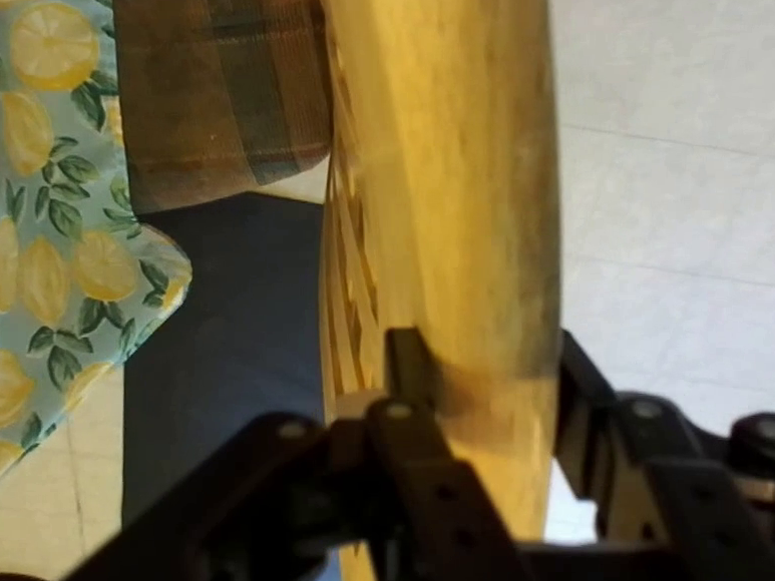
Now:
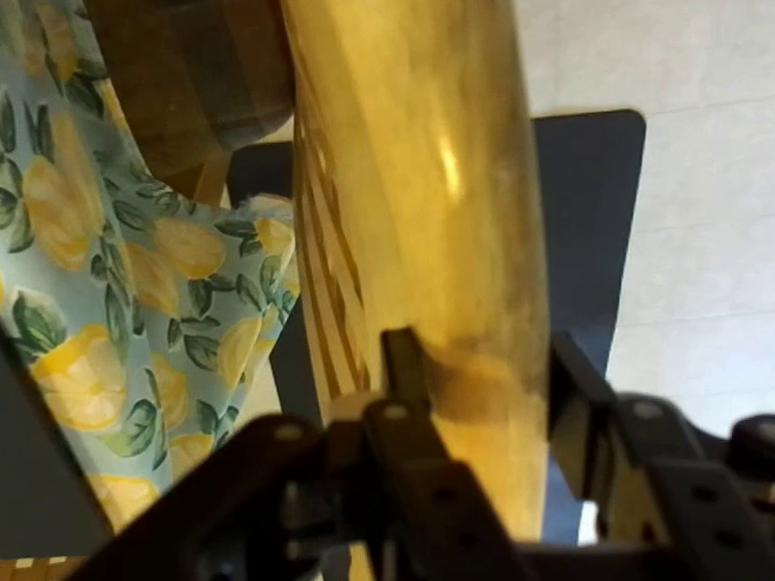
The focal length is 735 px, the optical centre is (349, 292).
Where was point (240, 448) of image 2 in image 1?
on the gripper
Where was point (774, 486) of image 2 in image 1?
on the gripper
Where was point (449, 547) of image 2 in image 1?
on the gripper
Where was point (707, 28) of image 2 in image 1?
[592, 188]
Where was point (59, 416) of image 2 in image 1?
out of view
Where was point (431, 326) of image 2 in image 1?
moved
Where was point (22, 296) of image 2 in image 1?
out of view
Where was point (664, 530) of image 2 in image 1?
on the gripper
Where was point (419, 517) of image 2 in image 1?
on the gripper
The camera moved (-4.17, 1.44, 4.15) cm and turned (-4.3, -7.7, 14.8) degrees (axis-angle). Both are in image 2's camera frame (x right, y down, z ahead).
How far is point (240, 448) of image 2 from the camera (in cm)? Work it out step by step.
In image 1: it moves with the camera, so can't triangulate
Estimated depth ≈ 11.4 cm
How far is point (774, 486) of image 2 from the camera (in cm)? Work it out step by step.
In image 1: it moves with the camera, so can't triangulate
Estimated depth ≈ 11.5 cm
